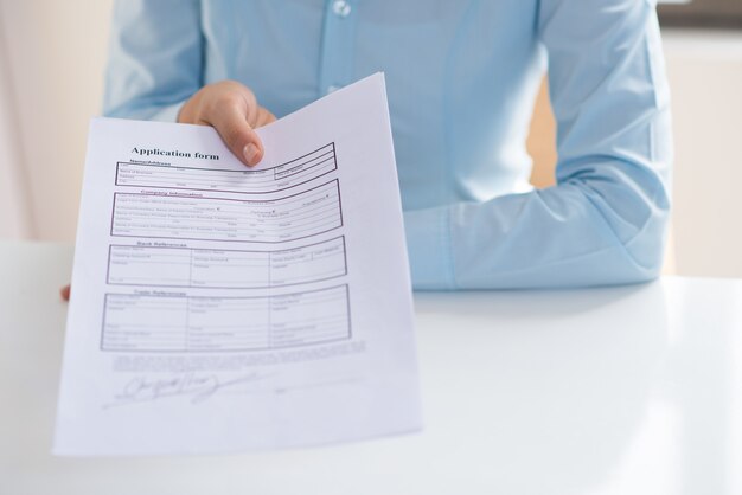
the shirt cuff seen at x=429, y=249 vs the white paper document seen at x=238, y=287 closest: white paper document
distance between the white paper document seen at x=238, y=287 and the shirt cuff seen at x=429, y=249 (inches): 13.4
